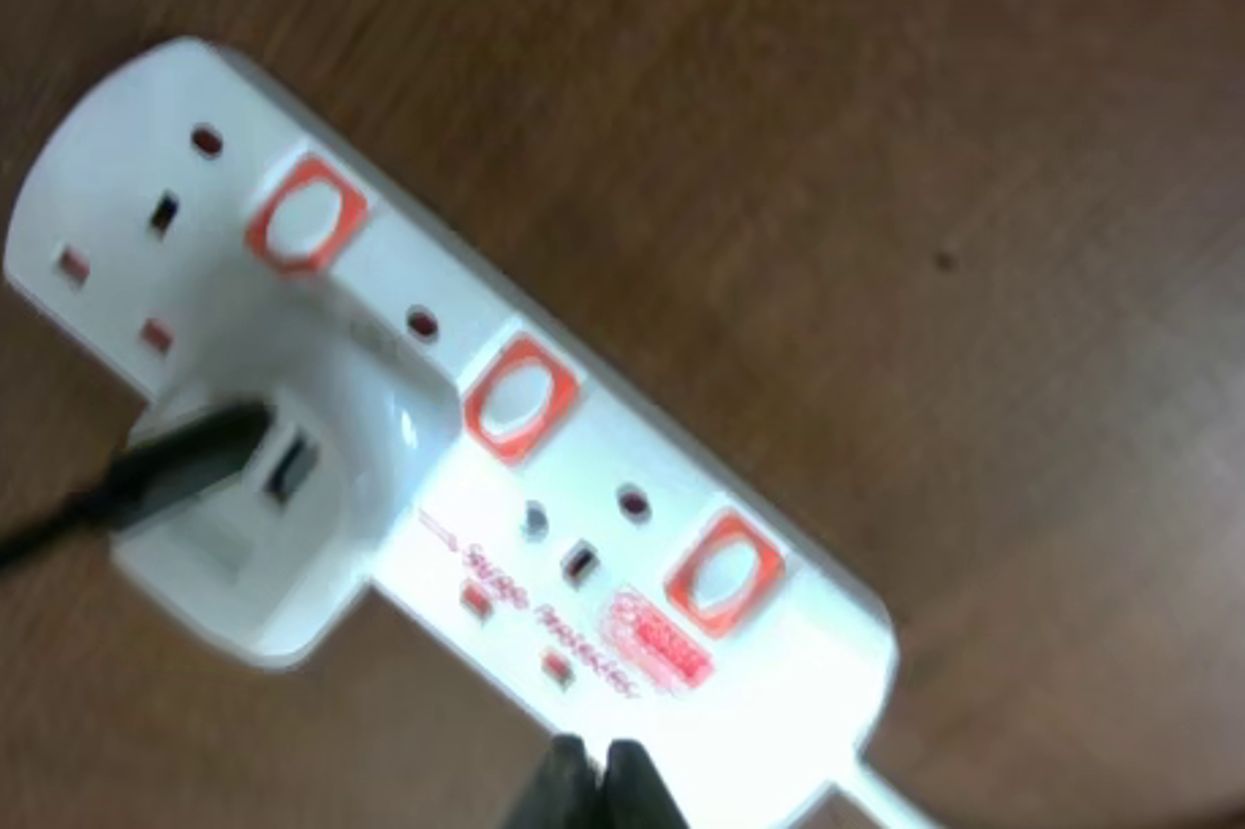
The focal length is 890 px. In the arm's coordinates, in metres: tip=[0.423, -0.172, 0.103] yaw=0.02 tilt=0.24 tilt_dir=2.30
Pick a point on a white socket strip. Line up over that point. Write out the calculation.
White socket strip: at (477, 482)
Where the gripper would land: (673, 528)
Offset right in the image ≈ -0.039 m
Offset up in the image ≈ 0.009 m
Image right, in the arm's axes = (cos(yaw), sin(yaw)) = (cos(0.02), sin(0.02)) = (1.000, 0.020)
Image up, in the arm's axes = (-sin(yaw), cos(yaw)) = (-0.020, 1.000)
Move = offset right · image right + offset up · image up = -0.039 · (1.000, 0.020) + 0.009 · (-0.020, 1.000) = (-0.039, 0.008) m
New position = tip + move = (0.423, -0.172) + (-0.039, 0.008) = (0.384, -0.164) m
Length of the move = √((-0.039)² + 0.008²) = 0.040 m
Lined up before the move (within 0.02 m)? 0.040 ≥ 0.02, so no
